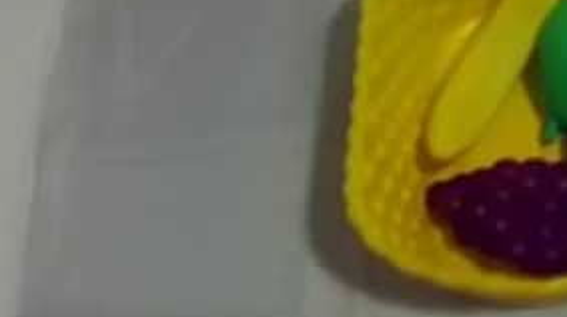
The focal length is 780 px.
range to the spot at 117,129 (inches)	23
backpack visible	NO
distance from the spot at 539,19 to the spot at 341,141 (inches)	6
